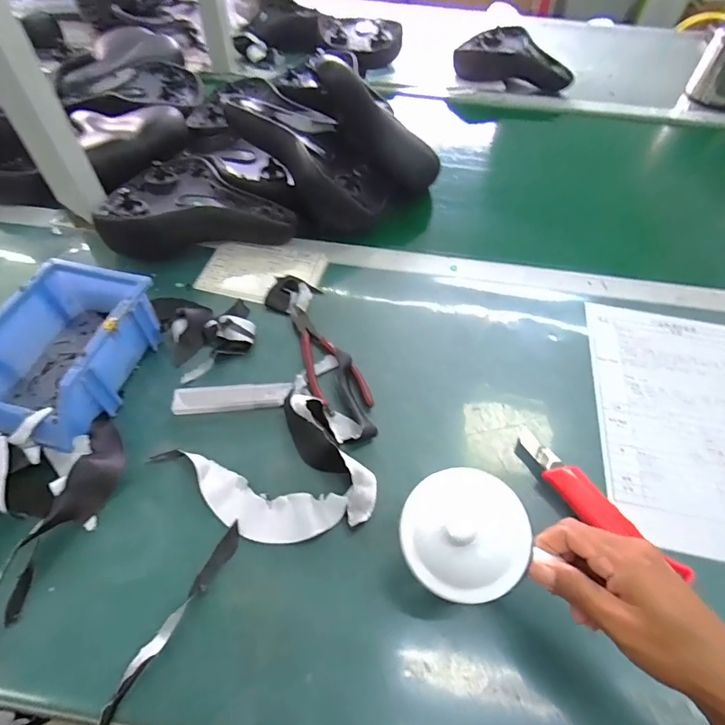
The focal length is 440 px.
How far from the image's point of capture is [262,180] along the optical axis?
0.623 meters

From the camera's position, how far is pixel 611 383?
48.8cm

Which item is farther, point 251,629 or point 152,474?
point 152,474

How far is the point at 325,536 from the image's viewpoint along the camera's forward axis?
15.01 inches

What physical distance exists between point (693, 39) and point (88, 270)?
1.402 meters

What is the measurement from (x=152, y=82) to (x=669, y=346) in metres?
0.976

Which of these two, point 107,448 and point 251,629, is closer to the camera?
point 251,629

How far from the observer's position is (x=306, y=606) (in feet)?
1.162

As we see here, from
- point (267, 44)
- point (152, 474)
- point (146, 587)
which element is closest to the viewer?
point (146, 587)

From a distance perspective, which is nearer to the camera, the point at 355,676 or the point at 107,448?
the point at 355,676

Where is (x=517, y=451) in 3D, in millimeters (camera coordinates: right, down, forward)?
(155, 89, 437)

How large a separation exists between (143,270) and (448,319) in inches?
16.11

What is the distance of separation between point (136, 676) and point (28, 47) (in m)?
0.616

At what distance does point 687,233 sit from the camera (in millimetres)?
1040

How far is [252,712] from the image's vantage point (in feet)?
1.021

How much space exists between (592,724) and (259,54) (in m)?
1.247

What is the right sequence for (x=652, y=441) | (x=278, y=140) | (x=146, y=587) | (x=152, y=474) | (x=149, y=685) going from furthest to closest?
(x=278, y=140) > (x=652, y=441) > (x=152, y=474) > (x=146, y=587) > (x=149, y=685)

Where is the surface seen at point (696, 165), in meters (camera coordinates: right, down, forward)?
(0.733, -0.432, 0.959)

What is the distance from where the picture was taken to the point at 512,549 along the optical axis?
0.933 ft

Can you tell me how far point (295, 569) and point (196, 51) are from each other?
1209 mm

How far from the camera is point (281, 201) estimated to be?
61.2 centimetres

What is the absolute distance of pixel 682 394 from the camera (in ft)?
1.593

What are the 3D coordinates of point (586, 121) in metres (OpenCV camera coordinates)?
(0.481, -0.517, 0.941)
